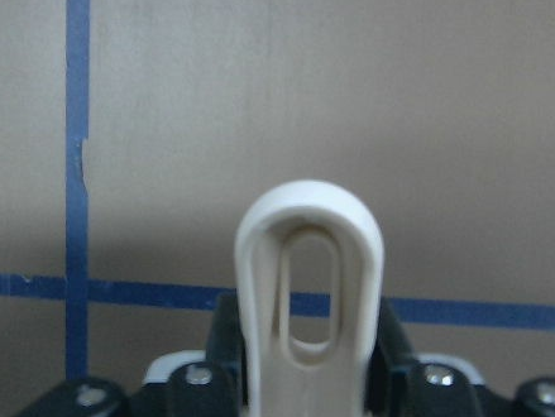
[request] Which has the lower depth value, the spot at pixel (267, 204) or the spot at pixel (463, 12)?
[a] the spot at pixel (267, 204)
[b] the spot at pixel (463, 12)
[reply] a
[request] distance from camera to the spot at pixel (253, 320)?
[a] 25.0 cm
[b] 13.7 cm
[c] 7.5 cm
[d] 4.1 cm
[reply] b
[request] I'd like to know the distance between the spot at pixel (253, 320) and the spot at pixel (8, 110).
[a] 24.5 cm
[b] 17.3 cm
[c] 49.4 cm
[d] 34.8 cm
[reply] b
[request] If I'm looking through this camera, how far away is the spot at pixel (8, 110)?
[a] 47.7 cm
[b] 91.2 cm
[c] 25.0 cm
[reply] c
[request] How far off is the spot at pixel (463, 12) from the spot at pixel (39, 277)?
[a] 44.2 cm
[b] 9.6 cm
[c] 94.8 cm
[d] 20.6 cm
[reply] d
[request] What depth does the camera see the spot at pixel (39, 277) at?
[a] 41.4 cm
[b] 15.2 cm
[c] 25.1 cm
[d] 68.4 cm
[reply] c
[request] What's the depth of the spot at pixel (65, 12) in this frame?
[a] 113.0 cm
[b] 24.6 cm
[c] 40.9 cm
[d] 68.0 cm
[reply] b
